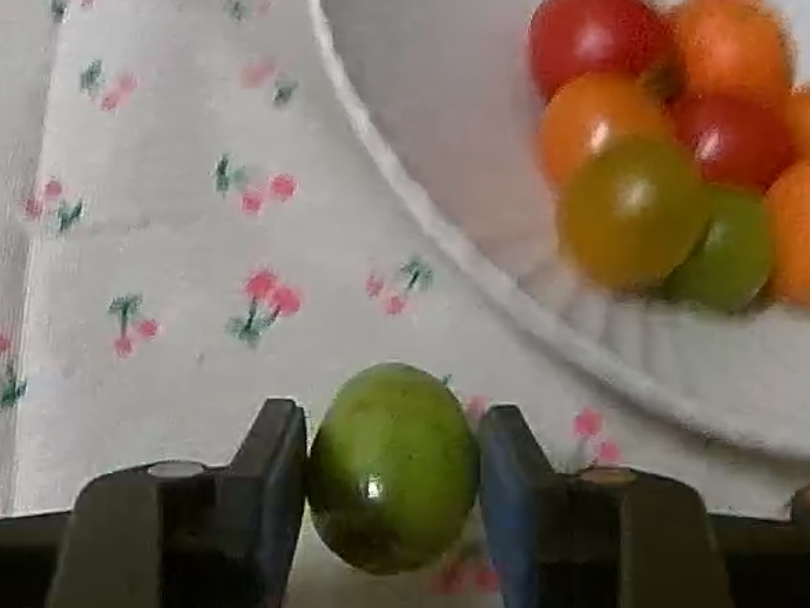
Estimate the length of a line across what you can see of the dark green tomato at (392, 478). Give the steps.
True span: about 3.2 cm
Edge pixels: (383, 577), (404, 365)
Span in the image = sqrt((404 - 383)^2 + (577 - 365)^2) = 213 px
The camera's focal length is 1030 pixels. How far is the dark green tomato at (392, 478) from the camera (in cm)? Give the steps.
Depth = focal length * true span / span in the image = 1030 * 3.2 / 213 = 15.5 cm
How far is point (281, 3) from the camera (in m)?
0.260
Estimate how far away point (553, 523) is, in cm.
10.6
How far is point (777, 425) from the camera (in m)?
0.182
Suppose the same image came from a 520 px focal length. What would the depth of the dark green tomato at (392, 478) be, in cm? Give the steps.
Depth = focal length * true span / span in the image = 520 * 3.2 / 213 = 7.8 cm
